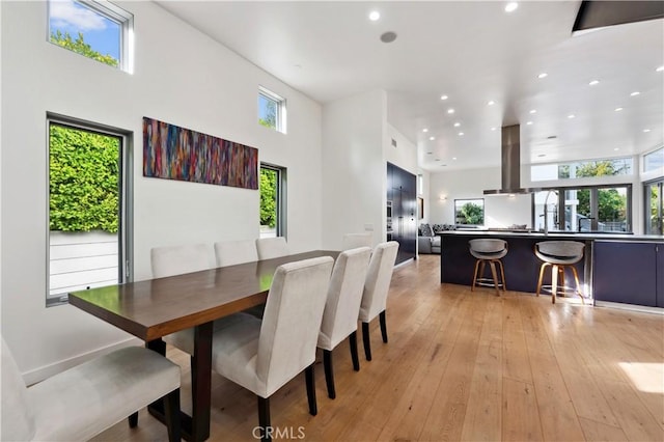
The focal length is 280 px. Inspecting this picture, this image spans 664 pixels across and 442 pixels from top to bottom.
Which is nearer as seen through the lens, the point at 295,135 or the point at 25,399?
the point at 25,399

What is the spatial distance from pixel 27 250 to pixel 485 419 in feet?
10.9

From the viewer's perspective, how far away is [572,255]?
144 inches

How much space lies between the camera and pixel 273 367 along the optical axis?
53.9 inches

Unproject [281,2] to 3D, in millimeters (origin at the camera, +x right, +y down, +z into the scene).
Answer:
(-504, -2189, 2797)

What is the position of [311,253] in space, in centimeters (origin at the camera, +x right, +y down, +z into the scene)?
(-23, 37, 320)

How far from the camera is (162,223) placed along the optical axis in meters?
2.91

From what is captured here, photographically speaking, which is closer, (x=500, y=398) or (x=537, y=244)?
(x=500, y=398)

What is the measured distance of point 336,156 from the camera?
5230 millimetres

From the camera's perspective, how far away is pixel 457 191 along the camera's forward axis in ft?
38.3

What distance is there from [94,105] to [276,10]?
196cm

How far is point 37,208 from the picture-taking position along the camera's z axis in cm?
213

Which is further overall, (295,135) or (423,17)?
(295,135)

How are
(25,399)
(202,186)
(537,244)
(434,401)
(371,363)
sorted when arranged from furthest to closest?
(537,244) > (202,186) > (371,363) > (434,401) > (25,399)

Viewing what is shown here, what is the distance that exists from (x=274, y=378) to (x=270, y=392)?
65 mm

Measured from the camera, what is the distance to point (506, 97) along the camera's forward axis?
483 cm

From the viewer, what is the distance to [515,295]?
13.7 feet

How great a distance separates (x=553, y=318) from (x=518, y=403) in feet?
6.68

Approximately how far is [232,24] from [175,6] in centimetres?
56

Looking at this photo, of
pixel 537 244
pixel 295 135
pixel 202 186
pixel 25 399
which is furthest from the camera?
pixel 295 135

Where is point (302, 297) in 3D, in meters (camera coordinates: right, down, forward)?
(-0.15, 0.39, 1.41)

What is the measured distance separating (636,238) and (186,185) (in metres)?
5.54

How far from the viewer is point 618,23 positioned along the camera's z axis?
2646mm
